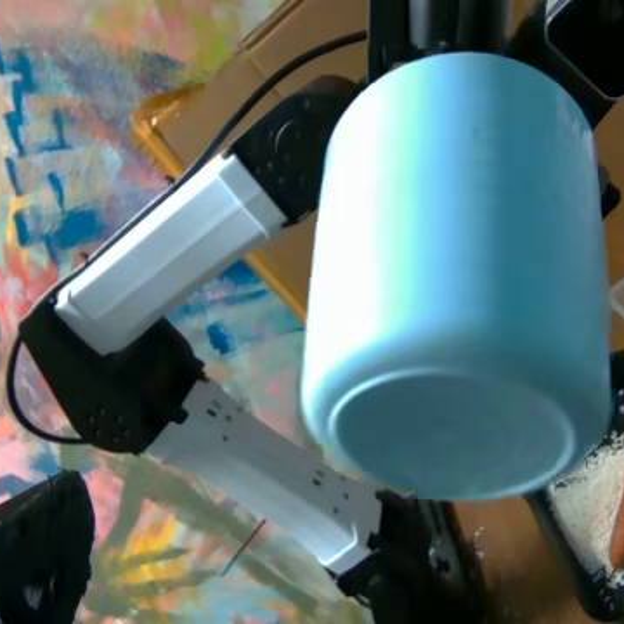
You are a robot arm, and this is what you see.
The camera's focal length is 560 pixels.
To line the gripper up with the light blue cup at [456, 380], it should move 15 mm right and 25 mm up.
